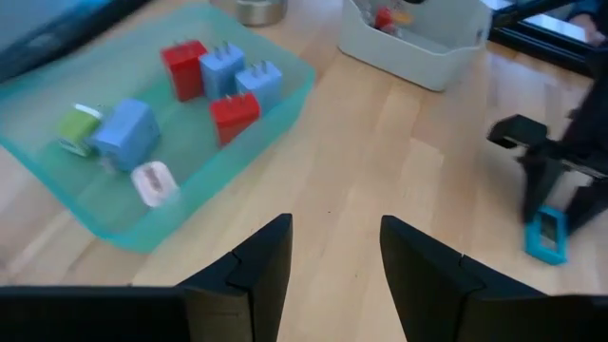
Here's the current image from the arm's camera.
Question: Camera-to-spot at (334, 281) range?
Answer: 0.286 metres

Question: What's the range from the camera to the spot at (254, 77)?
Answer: 0.331 metres

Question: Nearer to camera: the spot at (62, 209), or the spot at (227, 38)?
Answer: the spot at (62, 209)

